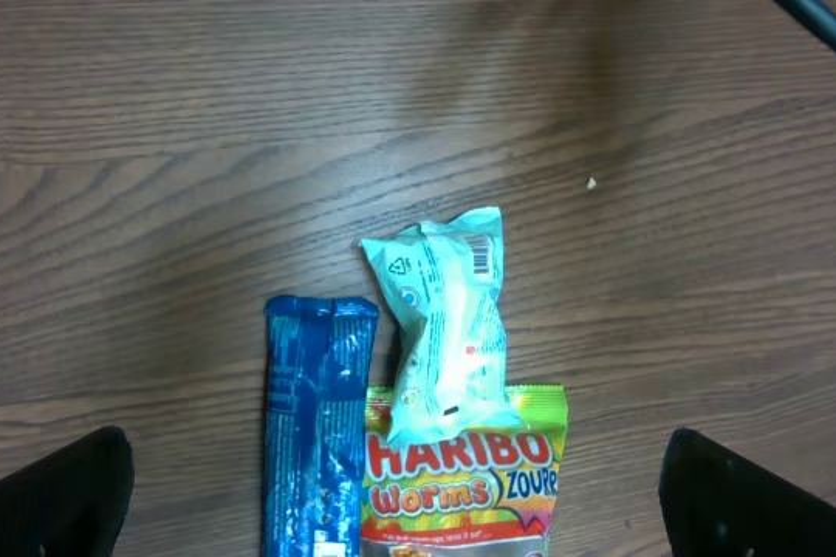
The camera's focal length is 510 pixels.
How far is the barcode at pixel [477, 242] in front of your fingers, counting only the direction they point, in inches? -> 7.4 in.
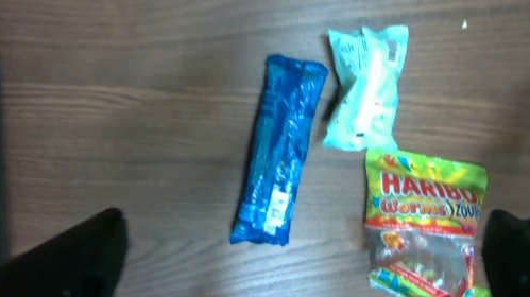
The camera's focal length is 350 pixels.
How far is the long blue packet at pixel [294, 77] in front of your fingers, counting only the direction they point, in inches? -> 9.6 in.
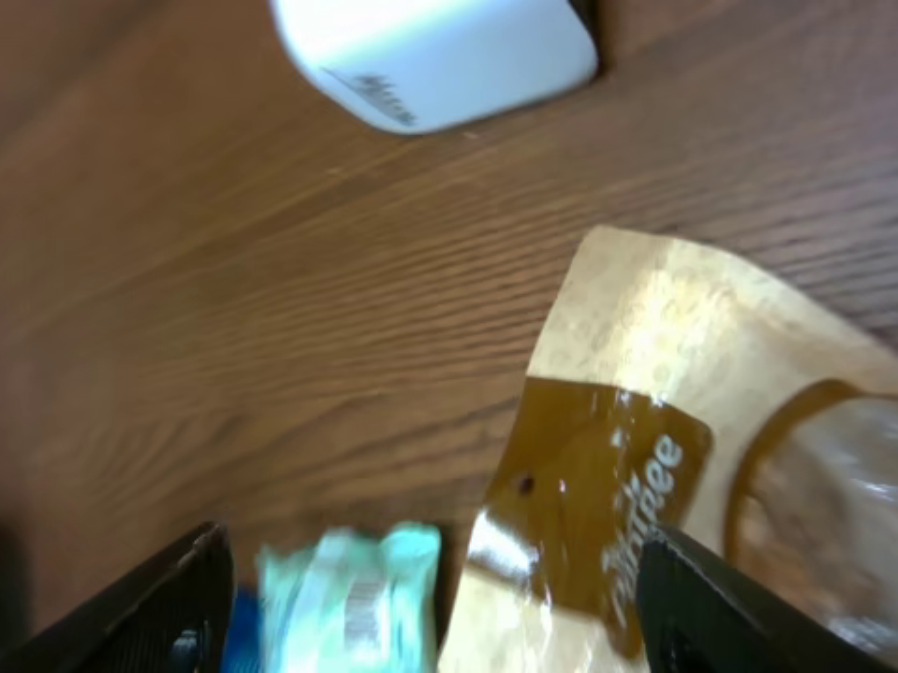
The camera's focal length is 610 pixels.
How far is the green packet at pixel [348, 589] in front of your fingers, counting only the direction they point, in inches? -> 3.4 in.
